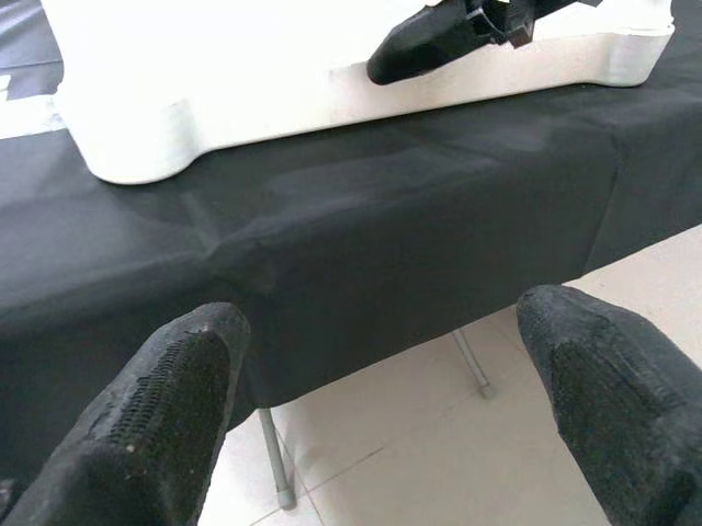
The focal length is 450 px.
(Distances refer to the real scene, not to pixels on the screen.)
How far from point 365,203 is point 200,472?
0.17 meters

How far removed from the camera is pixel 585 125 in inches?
11.57

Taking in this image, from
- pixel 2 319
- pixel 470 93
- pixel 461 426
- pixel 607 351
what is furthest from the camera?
pixel 461 426

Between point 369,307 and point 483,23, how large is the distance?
0.16 meters

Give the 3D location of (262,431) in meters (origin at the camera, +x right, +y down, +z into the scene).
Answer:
(-0.177, 0.330, 0.857)

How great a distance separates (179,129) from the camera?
0.753 feet

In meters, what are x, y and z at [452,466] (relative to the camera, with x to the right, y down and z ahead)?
(0.183, 0.384, 0.826)

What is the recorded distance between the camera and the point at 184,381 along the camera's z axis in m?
0.07

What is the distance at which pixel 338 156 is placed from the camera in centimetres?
25.2

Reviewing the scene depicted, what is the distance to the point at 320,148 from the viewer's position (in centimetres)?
25.7

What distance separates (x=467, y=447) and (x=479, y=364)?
7.87 inches

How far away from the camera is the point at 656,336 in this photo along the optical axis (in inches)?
2.76

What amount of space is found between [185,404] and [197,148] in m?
0.20

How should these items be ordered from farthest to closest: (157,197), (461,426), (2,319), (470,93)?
(461,426)
(470,93)
(157,197)
(2,319)

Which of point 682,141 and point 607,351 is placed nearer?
point 607,351

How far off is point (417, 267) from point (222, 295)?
0.351 feet

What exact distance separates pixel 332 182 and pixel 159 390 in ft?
0.59

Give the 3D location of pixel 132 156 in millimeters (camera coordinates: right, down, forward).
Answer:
(-112, -53, 222)

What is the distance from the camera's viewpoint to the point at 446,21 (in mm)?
227

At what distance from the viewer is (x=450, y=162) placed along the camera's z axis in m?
0.25

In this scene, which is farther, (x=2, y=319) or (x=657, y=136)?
(x=657, y=136)

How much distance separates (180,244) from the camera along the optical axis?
0.20m

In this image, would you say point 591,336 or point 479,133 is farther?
point 479,133
